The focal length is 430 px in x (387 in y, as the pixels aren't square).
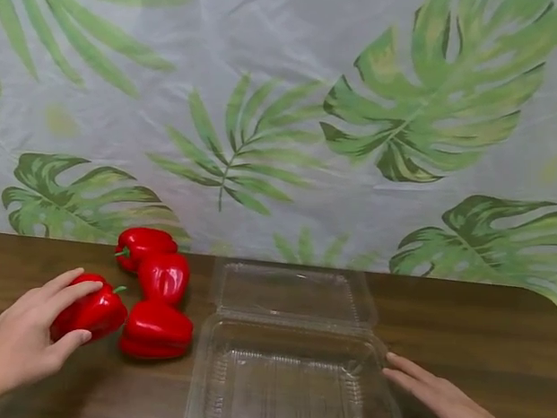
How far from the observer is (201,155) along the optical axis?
0.575 metres

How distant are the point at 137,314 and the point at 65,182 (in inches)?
10.09

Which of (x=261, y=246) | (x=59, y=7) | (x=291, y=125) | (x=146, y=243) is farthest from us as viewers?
(x=261, y=246)

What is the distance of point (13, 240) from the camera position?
0.674 metres

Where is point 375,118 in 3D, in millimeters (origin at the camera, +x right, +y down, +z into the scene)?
(111, -117, 547)

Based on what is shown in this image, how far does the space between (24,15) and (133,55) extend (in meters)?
0.129

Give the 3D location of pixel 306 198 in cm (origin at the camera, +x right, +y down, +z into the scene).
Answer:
(3.8, -1.6, 63.6)

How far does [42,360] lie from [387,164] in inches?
18.84

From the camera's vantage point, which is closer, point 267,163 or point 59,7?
point 59,7

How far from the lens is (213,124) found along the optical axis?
1.786 feet

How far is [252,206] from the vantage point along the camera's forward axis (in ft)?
2.115

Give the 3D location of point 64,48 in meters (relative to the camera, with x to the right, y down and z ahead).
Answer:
(-0.244, -0.206, 0.472)

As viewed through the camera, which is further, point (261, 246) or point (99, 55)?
point (261, 246)

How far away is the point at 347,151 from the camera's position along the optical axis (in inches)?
22.58

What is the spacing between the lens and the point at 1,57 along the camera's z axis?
480 millimetres

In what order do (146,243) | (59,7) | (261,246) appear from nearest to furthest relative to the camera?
(59,7), (146,243), (261,246)

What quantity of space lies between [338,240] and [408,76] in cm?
28.4

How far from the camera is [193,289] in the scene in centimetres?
63.0

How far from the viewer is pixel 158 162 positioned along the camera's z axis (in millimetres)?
584

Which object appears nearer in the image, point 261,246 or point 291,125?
point 291,125

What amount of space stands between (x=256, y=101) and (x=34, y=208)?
399 millimetres

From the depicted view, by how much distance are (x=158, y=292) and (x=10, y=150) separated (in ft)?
1.010

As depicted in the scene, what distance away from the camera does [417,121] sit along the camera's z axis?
56.2 cm
